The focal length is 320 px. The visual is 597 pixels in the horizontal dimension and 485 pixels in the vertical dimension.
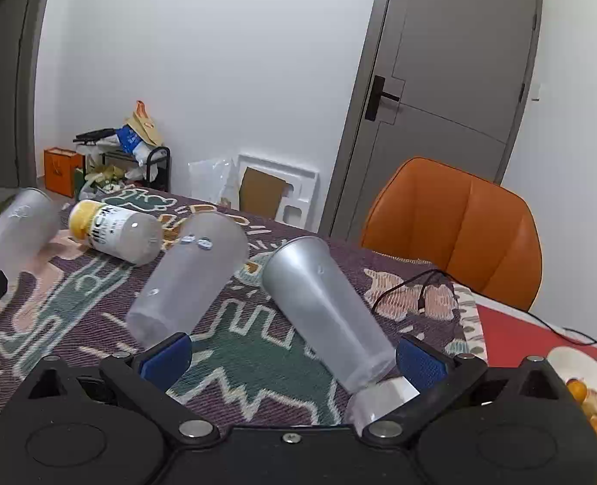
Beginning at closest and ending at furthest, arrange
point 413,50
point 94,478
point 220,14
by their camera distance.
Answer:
point 94,478
point 413,50
point 220,14

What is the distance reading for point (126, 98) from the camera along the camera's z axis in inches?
68.52

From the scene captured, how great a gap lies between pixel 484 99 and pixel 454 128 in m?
0.236

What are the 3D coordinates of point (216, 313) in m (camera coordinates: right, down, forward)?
(-0.084, 0.073, 0.320)

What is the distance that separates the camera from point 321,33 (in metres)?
1.380

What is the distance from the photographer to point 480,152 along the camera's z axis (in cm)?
141.1

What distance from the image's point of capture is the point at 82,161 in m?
1.899

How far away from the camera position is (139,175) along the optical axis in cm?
168.7

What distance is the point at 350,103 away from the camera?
58.40 inches

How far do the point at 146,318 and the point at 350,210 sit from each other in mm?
1541

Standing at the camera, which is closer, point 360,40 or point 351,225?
point 360,40

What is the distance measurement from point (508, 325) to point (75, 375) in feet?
1.778

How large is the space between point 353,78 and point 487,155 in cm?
77.7

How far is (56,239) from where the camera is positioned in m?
0.359

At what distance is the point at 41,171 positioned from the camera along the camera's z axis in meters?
2.052

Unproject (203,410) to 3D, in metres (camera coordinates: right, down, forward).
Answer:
(-0.073, 0.129, 0.218)

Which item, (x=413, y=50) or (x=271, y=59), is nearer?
(x=413, y=50)

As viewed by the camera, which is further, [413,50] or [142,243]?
[413,50]

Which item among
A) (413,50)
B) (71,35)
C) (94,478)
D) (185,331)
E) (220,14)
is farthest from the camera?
(71,35)

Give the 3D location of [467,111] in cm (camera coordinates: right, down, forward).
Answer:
(83.5, -65.6, 134.8)

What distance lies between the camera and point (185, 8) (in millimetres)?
1435

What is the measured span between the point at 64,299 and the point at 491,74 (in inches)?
70.35

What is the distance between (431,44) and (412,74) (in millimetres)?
194
